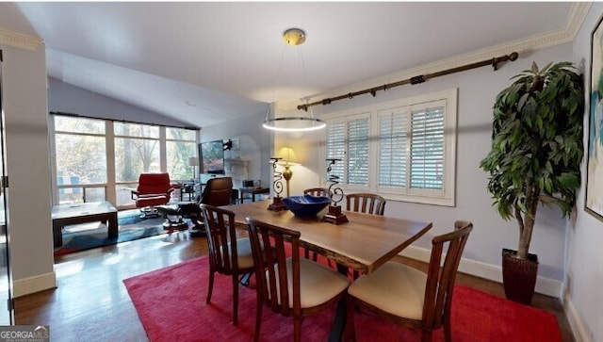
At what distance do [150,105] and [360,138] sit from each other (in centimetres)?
601

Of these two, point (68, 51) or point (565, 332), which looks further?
point (68, 51)

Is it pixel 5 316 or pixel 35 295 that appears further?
pixel 35 295

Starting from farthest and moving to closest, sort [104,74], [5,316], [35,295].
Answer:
[104,74]
[35,295]
[5,316]

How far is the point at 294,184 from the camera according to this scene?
4383 mm

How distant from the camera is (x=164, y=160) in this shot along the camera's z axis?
7219 millimetres

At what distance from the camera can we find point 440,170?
274 centimetres

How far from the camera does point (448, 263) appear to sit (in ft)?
3.87

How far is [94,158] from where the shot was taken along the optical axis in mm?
6086

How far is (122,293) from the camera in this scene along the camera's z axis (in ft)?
7.18

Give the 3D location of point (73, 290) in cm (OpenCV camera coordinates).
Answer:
(-214, 113, 224)

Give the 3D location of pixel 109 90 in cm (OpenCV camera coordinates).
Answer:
(-473, -198, 587)

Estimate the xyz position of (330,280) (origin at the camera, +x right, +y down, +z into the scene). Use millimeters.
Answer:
(182, 693, 1508)

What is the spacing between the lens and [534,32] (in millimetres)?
2105

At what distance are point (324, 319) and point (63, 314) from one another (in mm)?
2072

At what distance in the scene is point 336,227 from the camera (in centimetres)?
171

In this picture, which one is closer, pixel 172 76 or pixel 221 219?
pixel 221 219

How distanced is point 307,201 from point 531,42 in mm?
2527

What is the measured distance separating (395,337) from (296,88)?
324 cm

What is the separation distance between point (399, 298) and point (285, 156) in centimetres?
300

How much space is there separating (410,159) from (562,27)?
1664 mm

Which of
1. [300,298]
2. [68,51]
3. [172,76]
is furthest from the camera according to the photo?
[172,76]

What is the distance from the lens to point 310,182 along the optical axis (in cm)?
410
